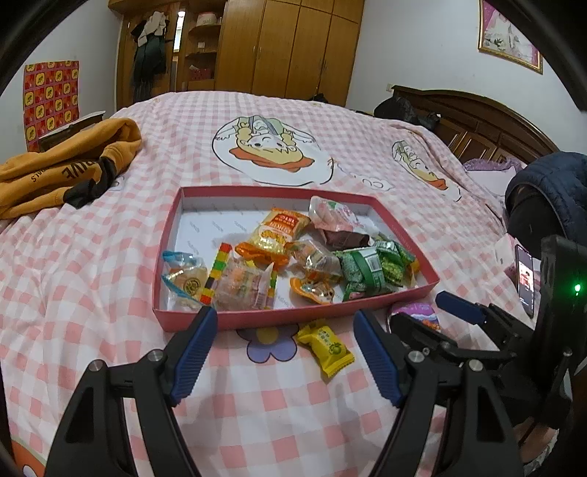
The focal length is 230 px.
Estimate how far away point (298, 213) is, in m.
0.274
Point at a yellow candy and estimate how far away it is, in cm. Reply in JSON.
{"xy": [327, 347], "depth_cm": 15.2}
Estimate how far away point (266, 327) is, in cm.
17.3
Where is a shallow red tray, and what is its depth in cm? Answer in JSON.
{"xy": [257, 318], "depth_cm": 15.7}
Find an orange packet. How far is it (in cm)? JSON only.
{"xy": [279, 229], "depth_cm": 22.9}
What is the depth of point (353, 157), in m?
0.562
